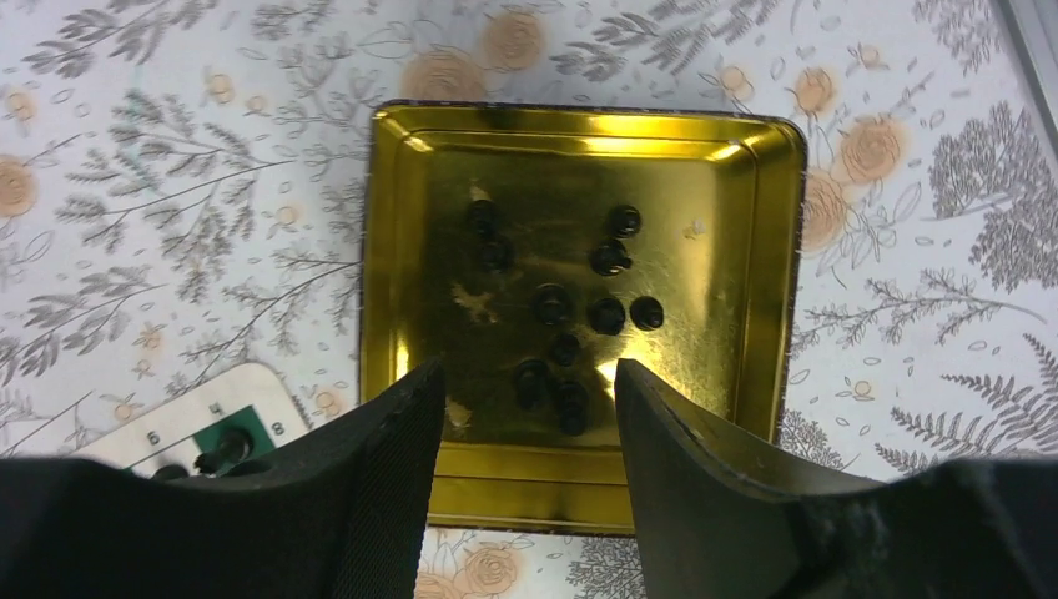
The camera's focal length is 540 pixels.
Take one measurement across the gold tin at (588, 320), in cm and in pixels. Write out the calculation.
Actual size ≈ 17.0 cm
Endpoints: (363, 310), (788, 329)
Apparent size = √((788 - 363)² + (329 - 310)²) = 425 px
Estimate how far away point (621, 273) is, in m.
0.26
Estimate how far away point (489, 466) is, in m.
0.27
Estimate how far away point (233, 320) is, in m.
0.27
